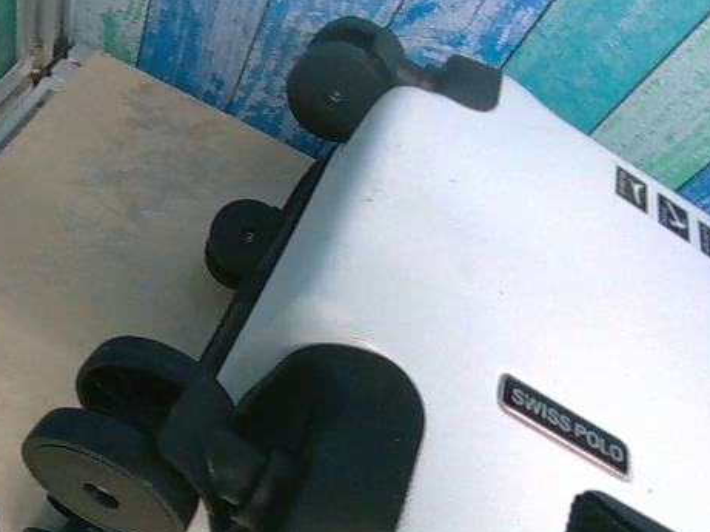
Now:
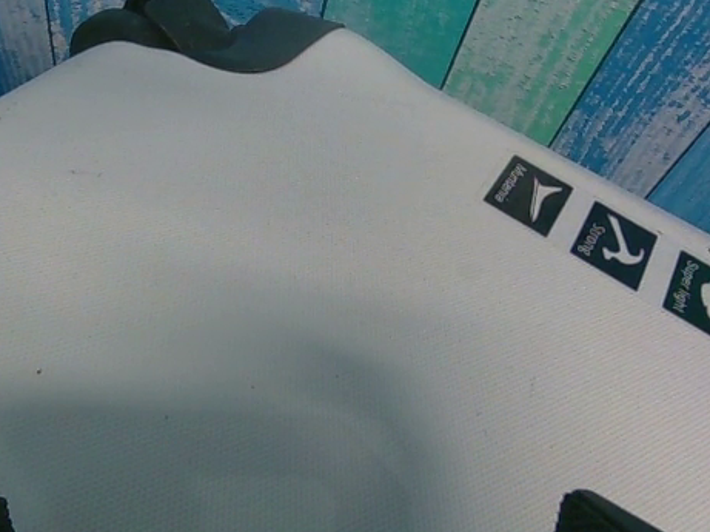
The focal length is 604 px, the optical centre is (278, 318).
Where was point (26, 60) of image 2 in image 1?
[219, 62]
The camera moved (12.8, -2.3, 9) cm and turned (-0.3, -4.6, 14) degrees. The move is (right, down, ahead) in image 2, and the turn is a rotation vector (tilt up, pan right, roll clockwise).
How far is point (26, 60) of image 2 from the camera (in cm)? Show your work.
In image 1: (219, 62)
Lens distortion: small
With the camera's turn undone = (219, 62) rotated by (0.3, 4.6, -14) degrees = (207, 76)
Parallax in x = 207 − 26 = 181 px
Pixels from centre = 207 − 278 = -71 px
Depth = (focal length × move right − pixels from centre × move ahead) / parallax = (604 × 12.8 − (-71) × 9) / 181 = (7731.2 − (-639)) / 181 = 8370.2 / 181 = 46.2 cm
